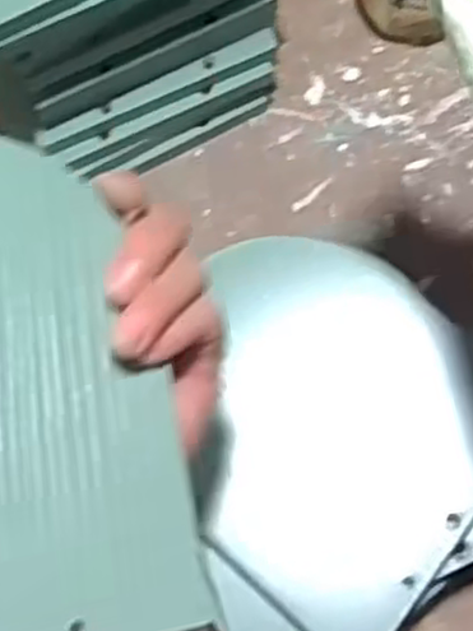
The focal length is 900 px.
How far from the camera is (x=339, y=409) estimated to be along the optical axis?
1.399ft

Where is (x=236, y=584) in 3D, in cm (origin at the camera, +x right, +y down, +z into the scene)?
(0.0, 11.3, 41.2)

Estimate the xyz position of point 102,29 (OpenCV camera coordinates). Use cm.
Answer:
(-6.9, -14.7, 45.2)

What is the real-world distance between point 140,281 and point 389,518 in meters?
0.170

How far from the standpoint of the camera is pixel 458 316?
500mm

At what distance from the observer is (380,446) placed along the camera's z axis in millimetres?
419

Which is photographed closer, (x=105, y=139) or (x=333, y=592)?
(x=333, y=592)

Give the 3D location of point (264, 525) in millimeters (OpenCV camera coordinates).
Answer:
(13, 90, 415)

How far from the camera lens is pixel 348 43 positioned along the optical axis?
1.824ft

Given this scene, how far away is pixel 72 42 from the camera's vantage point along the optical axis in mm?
446

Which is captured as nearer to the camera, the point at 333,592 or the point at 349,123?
the point at 333,592

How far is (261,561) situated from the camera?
41.1 cm

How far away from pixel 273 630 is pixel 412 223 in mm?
225

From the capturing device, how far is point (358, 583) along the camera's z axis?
40.3 cm

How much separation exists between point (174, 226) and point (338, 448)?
144 millimetres

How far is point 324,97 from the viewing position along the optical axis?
0.547 m

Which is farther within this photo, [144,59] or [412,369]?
[144,59]

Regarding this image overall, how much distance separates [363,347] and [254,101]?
0.586 feet

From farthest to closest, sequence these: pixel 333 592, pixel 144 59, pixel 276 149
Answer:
pixel 276 149 → pixel 144 59 → pixel 333 592

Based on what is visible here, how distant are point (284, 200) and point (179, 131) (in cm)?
7.4

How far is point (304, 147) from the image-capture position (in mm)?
538

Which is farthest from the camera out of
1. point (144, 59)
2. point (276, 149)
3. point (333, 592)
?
point (276, 149)

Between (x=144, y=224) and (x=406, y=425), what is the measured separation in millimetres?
166
